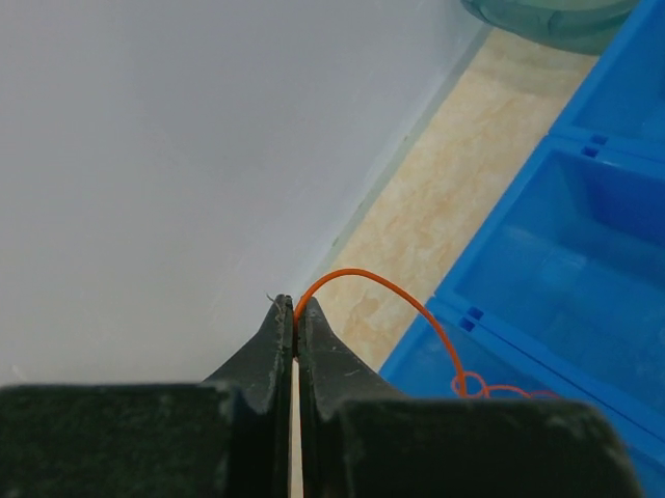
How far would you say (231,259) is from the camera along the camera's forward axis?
515 millimetres

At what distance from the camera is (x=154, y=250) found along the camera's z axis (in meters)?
0.450

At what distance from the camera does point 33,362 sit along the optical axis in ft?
1.373

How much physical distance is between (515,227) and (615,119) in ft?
0.431

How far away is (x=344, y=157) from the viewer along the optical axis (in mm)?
554

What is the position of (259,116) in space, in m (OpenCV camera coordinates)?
(-0.076, -0.137, 0.459)

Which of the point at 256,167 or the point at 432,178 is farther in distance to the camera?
the point at 432,178

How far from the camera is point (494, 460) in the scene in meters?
0.031

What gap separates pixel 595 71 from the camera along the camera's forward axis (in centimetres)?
35.5

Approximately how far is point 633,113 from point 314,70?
11.68 inches

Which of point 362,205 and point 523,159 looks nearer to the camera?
point 523,159

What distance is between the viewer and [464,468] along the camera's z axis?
1.22 inches

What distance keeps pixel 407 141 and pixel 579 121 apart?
24.9cm

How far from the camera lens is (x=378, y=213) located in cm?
56.4

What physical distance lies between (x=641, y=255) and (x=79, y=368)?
540 mm

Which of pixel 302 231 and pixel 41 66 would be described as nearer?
pixel 41 66

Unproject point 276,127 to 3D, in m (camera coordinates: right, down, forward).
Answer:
(-0.060, -0.131, 0.478)

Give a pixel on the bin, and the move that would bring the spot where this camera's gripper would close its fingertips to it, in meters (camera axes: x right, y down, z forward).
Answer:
(618, 208), offset (0.236, -0.052, 0.219)
